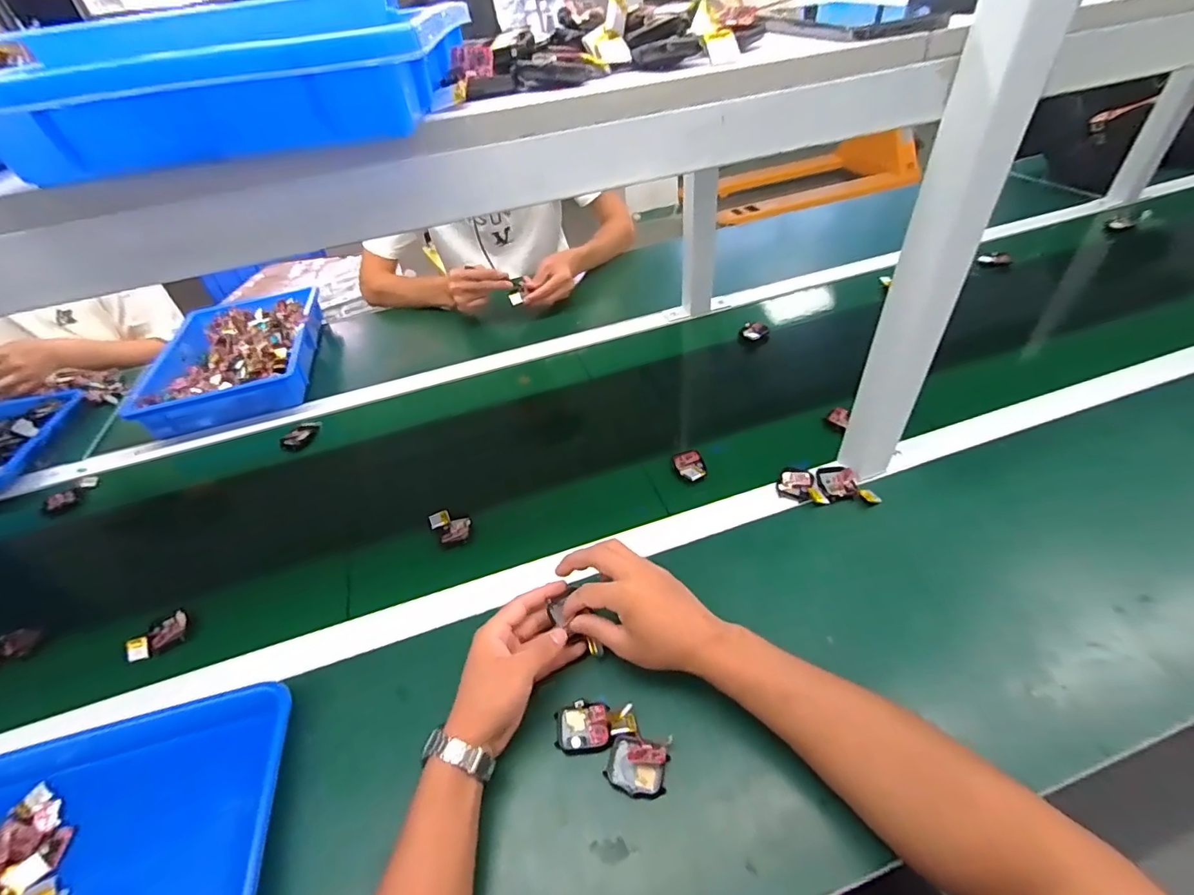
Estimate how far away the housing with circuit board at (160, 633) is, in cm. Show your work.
Endpoints: (125, 659), (189, 619)
Physical size ~ 8.0 cm
Apparent size = sqrt((189 - 125)**2 + (659 - 619)**2) = 75 px
Focal length ~ 510 px
Depth = focal length * physical size / apparent size = 510 * 8.0 / 75 = 54.4 cm
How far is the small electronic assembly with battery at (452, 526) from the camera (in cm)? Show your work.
Endpoints: (428, 522), (472, 522)
Physical size ~ 5.2 cm
Apparent size = 472 - 428 = 44 px
Depth = focal length * physical size / apparent size = 510 * 5.2 / 44 = 60.3 cm
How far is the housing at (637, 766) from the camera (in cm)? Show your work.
Endpoints: (604, 771), (665, 771)
Physical size ~ 4.9 cm
Apparent size = 665 - 604 = 61 px
Depth = focal length * physical size / apparent size = 510 * 4.9 / 61 = 41.0 cm
